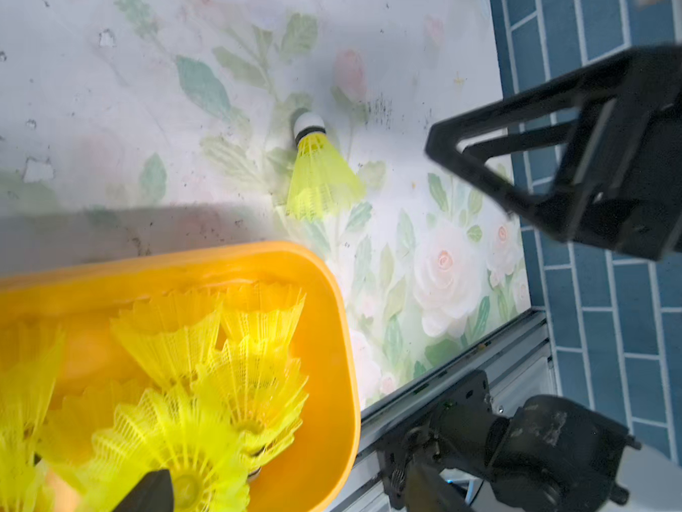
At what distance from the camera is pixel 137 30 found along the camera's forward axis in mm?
220

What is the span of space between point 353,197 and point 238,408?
0.177 m

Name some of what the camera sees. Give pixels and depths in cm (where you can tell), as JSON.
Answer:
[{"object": "shuttlecocks", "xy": [176, 430], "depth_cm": 15.4}, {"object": "storage box", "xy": [127, 270]}]

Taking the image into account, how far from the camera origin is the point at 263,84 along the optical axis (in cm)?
28.3

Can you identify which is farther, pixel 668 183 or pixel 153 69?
pixel 153 69

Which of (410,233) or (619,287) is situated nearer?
(410,233)

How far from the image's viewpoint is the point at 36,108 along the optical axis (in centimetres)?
17.7

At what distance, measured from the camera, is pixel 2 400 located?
125mm

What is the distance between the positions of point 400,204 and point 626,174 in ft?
0.839

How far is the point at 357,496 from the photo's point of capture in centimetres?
31.6

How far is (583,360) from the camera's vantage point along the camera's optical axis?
0.587 m

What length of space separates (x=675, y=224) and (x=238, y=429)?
7.99 inches

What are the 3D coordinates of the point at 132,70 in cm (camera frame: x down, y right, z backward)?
(-11.5, -13.9, -21.5)

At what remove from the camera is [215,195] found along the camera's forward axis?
0.246 metres

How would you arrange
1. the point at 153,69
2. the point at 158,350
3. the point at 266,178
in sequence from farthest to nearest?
the point at 266,178
the point at 153,69
the point at 158,350

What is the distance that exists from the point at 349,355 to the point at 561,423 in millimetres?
203

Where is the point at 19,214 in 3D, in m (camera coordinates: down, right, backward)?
(-0.022, -0.180, -0.167)

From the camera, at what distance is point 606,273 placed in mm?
547
